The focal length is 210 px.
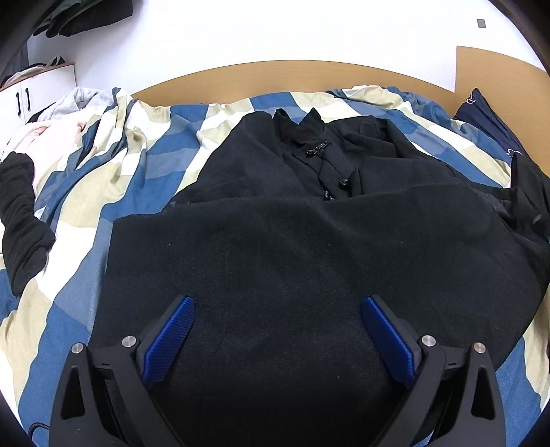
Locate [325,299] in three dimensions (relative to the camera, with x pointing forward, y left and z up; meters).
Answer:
(0.107, -0.026, -0.034)

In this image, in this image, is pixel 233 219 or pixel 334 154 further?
pixel 334 154

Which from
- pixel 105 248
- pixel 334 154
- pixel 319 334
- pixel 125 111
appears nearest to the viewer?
pixel 319 334

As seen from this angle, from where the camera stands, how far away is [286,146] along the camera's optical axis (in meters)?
0.345

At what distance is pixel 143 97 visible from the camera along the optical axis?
72.9 cm

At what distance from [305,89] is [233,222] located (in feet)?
3.045

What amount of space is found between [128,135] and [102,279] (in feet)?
1.800

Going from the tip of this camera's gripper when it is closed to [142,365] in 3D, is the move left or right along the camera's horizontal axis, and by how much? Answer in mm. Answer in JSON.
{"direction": "left", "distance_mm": 47}

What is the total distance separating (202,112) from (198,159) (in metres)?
0.466

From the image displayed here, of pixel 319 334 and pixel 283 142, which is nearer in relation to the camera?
pixel 319 334

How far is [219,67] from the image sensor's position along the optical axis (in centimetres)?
70.3

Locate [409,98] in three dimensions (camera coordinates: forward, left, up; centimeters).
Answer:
(62.9, -57.3, 58.4)

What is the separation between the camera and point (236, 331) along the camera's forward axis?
100 mm

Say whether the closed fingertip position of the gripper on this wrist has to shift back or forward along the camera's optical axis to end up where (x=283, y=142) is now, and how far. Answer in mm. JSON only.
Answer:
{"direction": "forward", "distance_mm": 225}

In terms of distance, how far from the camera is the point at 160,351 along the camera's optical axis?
0.068 m

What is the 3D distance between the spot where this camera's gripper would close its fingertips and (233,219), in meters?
0.052

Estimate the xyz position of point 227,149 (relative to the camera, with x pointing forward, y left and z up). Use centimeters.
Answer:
(23.1, 5.7, 10.0)

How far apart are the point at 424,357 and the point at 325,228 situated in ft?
0.291

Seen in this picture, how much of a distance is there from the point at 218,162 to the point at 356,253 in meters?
0.172

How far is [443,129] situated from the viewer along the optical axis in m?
0.460

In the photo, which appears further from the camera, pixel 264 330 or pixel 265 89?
pixel 265 89

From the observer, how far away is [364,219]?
126 mm

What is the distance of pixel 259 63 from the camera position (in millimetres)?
702

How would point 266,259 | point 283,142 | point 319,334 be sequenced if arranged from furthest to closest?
point 283,142
point 266,259
point 319,334

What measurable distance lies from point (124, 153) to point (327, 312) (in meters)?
0.575

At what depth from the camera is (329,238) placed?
0.400ft

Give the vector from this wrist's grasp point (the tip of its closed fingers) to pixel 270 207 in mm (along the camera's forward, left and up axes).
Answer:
(2, 3, 52)
